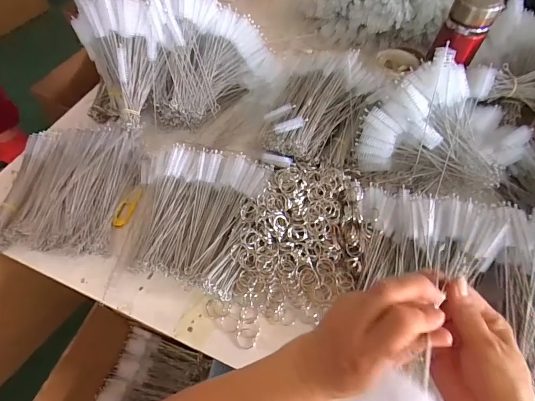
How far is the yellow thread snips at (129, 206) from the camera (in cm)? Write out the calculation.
Edge pixels: (139, 185), (117, 228)
True span ≈ 7.7 cm
Apparent span = √((139 − 117)² + (228 − 185)²) = 48 px
Focal length ≈ 340 px
Depth = focal length × true span / apparent span = 340 × 7.7 / 48 = 54.5 cm
